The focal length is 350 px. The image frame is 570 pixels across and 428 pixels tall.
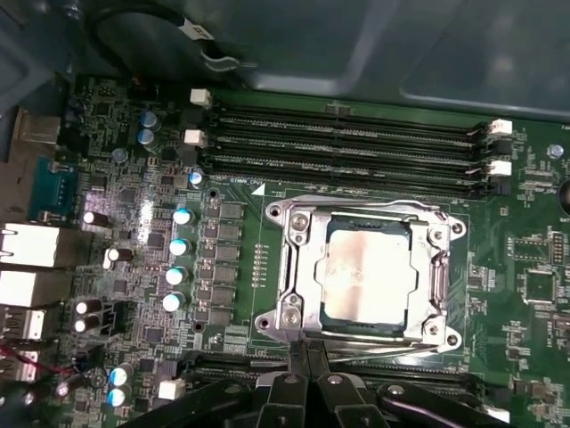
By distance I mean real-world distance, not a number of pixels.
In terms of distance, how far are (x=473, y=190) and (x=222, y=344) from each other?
0.15 metres

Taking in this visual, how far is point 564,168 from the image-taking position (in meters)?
0.19

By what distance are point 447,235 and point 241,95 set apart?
0.13 m

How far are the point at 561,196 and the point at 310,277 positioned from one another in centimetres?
14.1

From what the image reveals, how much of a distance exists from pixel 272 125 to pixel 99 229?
0.338ft

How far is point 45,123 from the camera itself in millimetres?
156

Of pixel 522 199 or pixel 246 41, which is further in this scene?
pixel 522 199

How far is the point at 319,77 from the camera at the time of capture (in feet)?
0.58

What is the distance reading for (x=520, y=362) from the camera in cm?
17.7

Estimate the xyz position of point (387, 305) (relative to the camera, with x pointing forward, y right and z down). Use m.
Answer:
(0.170, 0.050, 0.042)

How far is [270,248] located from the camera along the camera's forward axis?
179 millimetres

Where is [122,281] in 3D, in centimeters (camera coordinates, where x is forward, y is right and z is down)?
(17.5, -8.0, 3.1)

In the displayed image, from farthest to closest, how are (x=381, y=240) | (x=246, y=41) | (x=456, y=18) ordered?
(x=381, y=240) → (x=246, y=41) → (x=456, y=18)

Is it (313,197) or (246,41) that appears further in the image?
(313,197)

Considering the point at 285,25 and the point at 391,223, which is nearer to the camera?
the point at 285,25

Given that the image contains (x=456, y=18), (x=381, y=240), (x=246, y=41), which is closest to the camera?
(x=456, y=18)

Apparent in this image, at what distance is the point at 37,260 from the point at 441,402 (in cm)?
15.9

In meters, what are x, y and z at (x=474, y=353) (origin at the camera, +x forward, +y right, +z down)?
(0.176, 0.096, 0.068)

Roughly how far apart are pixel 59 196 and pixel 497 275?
0.22 metres

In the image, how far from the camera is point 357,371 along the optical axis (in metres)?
0.17

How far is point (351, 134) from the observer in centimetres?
18.3

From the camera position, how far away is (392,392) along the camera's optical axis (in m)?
0.10

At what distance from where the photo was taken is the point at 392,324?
171 mm
